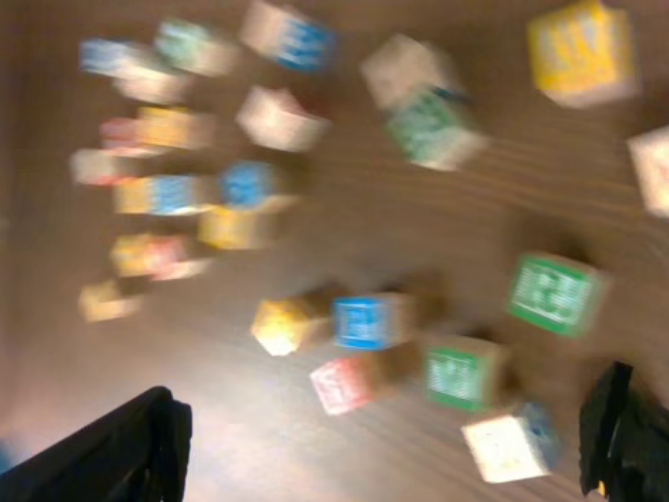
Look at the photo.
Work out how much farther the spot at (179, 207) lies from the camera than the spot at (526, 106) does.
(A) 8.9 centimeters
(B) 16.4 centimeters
B
